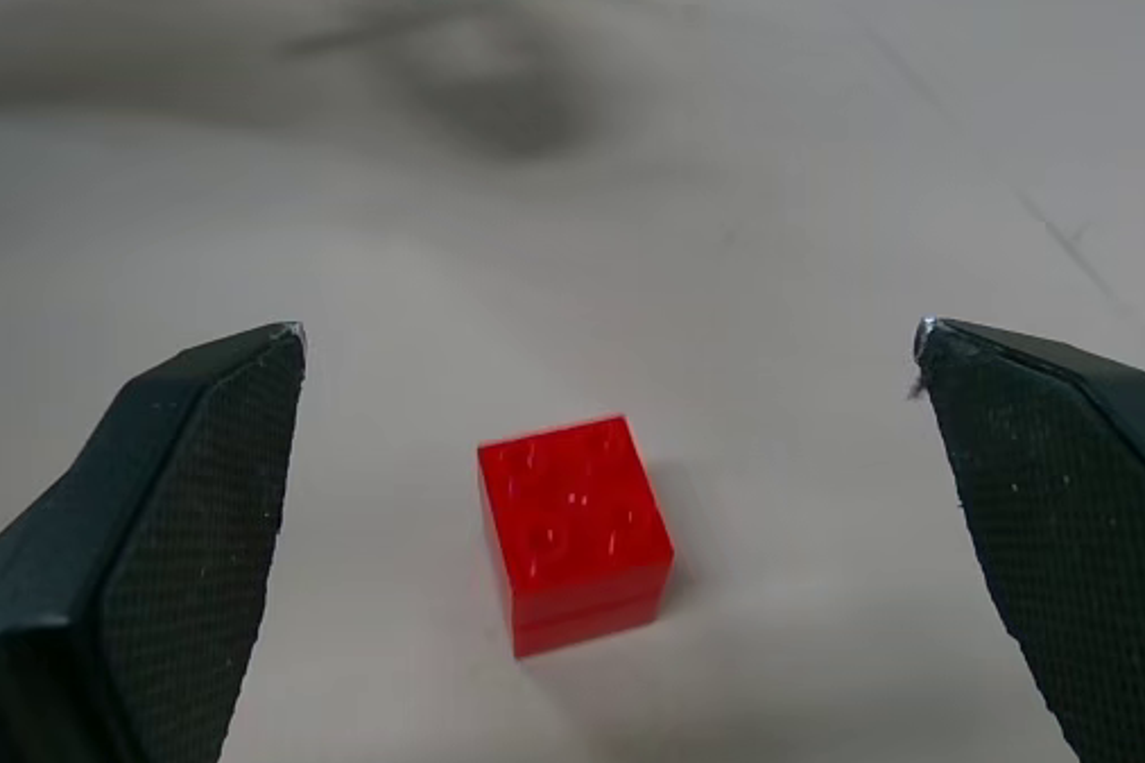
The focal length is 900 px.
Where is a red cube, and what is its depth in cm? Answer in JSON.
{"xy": [580, 546], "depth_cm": 16.3}
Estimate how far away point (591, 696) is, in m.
0.174
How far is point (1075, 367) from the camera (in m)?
0.078
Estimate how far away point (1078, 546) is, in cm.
7.3
